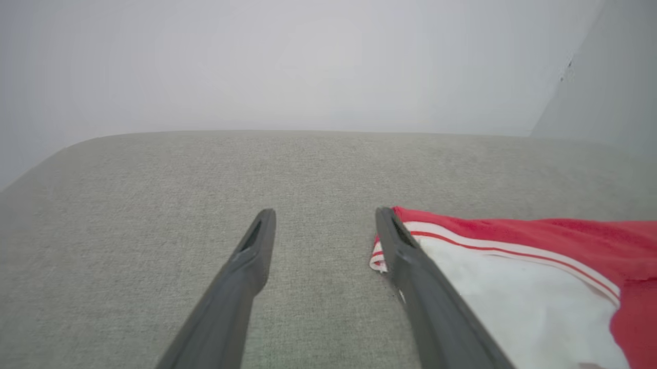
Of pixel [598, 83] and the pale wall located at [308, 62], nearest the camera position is the pale wall located at [308, 62].
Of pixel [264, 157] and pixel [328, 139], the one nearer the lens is pixel [264, 157].
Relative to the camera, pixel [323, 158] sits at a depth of 32.9 cm.
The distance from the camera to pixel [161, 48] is 45.0 cm.
